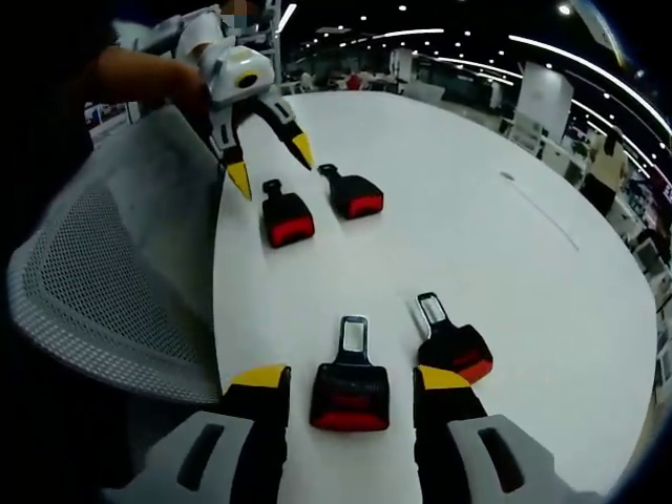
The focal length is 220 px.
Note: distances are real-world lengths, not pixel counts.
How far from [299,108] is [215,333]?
38.30 inches

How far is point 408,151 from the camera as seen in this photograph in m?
0.447

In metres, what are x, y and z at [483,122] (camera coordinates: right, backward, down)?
(2.765, -3.115, -2.726)

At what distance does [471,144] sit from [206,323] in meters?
0.810

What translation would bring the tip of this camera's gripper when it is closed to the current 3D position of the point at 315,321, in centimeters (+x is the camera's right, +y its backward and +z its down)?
(-2.8, -6.1, -0.9)

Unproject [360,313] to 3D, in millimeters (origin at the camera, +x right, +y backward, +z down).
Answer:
(16, -192, 46)

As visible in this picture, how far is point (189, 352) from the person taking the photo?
0.146 meters

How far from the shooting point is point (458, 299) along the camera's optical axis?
20.1cm

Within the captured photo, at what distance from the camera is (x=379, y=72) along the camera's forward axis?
136.69 inches

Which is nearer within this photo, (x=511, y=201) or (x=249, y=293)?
(x=249, y=293)

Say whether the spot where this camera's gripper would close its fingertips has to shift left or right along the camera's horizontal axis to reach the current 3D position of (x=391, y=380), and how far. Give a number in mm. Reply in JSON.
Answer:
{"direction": "right", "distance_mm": 33}

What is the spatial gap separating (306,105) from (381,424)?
1.141 meters

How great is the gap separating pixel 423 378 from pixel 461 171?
45.3cm

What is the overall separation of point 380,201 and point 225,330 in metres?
0.226

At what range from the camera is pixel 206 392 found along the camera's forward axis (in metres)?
0.132

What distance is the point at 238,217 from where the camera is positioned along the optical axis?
10.98 inches

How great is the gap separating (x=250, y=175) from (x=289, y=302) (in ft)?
0.919

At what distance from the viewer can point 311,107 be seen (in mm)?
808

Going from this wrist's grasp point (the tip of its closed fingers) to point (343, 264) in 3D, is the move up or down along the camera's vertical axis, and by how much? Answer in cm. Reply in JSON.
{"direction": "up", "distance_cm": 5.8}

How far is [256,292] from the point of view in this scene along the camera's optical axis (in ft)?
0.667

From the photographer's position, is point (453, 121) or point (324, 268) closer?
point (324, 268)

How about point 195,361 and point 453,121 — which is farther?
point 453,121

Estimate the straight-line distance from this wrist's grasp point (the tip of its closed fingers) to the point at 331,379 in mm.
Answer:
22

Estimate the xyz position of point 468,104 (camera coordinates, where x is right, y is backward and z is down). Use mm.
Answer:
(2897, -3588, -3601)

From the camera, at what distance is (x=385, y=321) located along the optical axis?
0.187 meters

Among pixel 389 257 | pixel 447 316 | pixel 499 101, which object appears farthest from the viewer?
pixel 499 101

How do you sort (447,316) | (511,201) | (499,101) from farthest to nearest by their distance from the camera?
1. (499,101)
2. (511,201)
3. (447,316)
